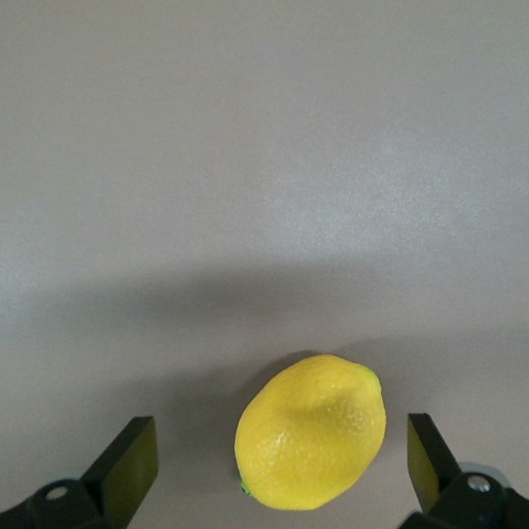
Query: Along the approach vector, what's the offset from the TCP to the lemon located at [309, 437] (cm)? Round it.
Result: 3
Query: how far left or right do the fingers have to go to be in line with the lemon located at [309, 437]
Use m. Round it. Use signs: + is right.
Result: +0.01
